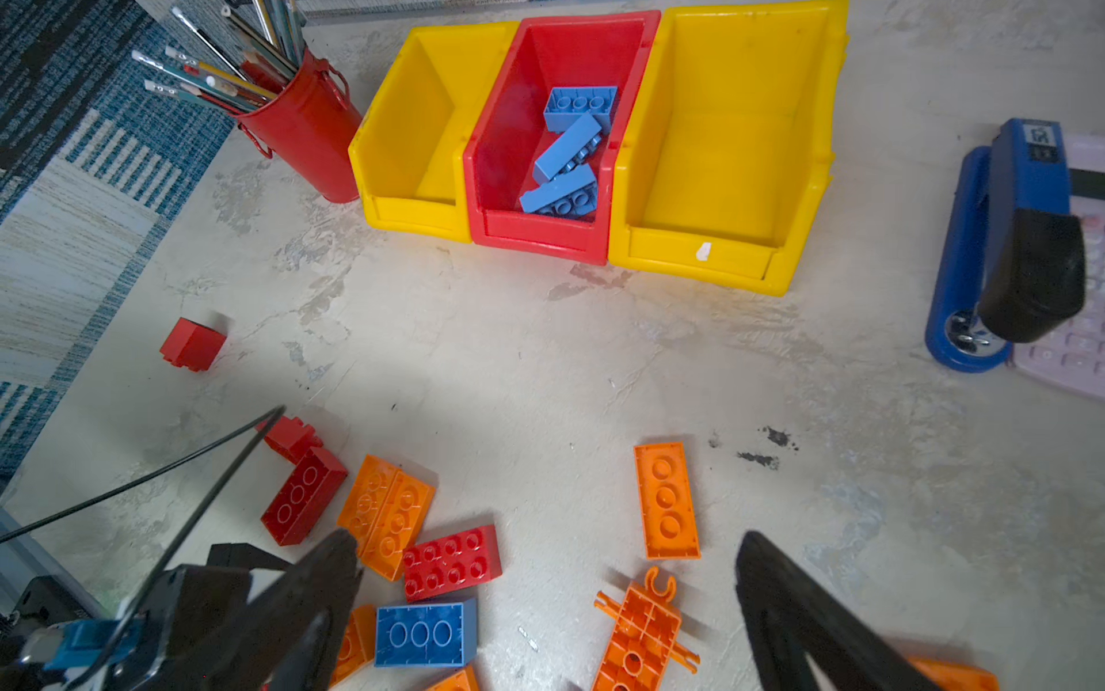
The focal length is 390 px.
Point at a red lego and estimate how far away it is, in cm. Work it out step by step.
Pixel: (446, 565)
Opposite edges: (405, 576), (498, 550)
Size in the image = √((498 − 405)² + (576 − 550)²) = 97 px
Real size ≈ 6.8 cm
Depth = focal length × real size / size in the image = 390 × 6.8 / 97 = 27.3 cm
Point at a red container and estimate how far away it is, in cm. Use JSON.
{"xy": [566, 51], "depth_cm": 33.8}
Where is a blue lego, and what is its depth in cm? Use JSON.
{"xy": [427, 631], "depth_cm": 25.2}
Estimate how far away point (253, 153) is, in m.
0.53
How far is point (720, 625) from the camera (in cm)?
22.8
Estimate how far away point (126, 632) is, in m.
0.18
